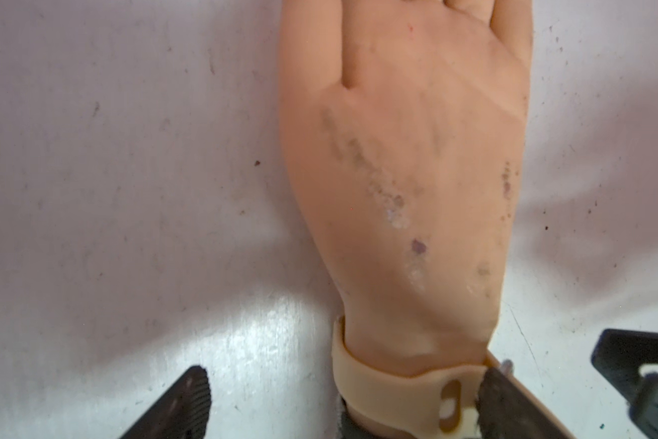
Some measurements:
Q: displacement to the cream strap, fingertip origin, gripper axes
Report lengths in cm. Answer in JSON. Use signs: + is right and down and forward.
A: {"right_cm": 2.8, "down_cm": 1.3, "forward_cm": 0.4}
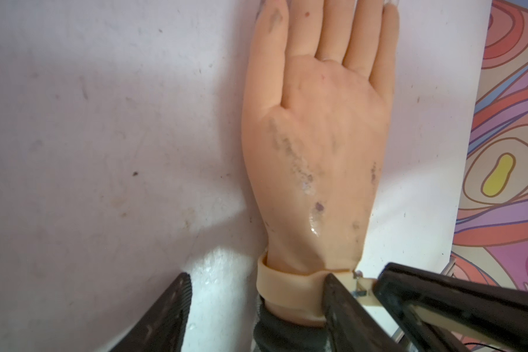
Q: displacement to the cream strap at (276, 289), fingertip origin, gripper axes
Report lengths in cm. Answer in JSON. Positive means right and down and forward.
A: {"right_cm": 1.2, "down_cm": 0.5, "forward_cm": 0.1}
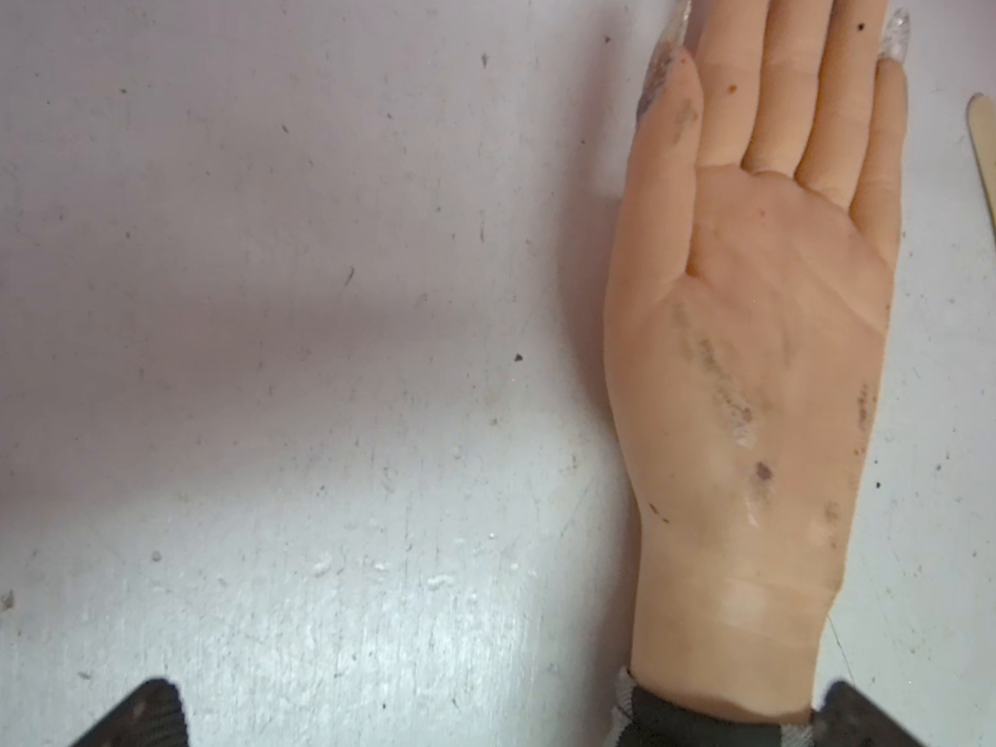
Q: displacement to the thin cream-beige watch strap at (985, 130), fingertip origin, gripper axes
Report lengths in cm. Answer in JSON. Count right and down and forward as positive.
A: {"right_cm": 18.2, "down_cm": -5.1, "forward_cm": 17.9}
